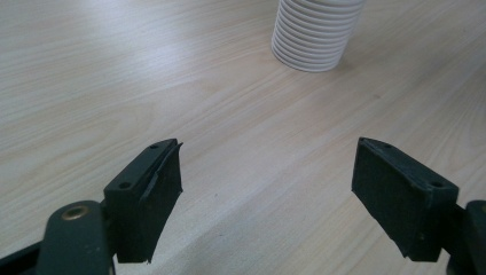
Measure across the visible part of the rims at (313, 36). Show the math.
Physical span ≈ 6.8 cm
Endpoints: (273, 36), (349, 36)
Apparent span = 349 - 273 = 76 px
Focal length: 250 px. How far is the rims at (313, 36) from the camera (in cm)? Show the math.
Depth = focal length × physical span / apparent span = 250 × 6.8 / 76 = 22.4 cm
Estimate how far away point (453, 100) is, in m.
0.238
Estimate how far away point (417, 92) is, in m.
0.239
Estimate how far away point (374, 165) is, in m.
0.086
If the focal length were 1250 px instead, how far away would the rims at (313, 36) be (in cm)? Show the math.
Depth = focal length × physical span / apparent span = 1250 × 6.8 / 76 = 111.8 cm
